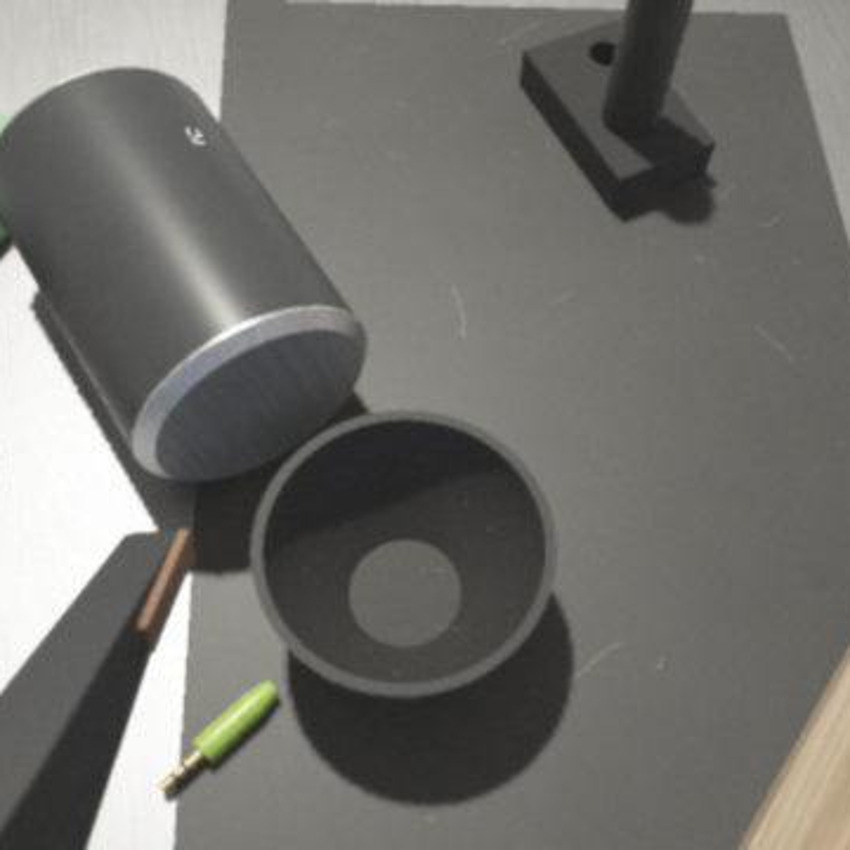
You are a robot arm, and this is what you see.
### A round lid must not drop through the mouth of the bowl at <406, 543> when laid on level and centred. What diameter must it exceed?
approx. 76 mm

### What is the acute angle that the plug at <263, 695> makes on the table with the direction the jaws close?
approx. 49°

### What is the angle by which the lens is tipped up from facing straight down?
approx. 28°

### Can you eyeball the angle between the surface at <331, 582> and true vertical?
approx. 40°

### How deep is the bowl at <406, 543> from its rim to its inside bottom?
approx. 40 mm

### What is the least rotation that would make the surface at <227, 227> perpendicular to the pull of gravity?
approx. 21°

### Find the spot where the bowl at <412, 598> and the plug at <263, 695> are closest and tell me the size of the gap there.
approx. 19 mm

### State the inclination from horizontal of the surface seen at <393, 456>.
approx. 66°

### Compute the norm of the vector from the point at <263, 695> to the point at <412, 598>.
approx. 51 mm

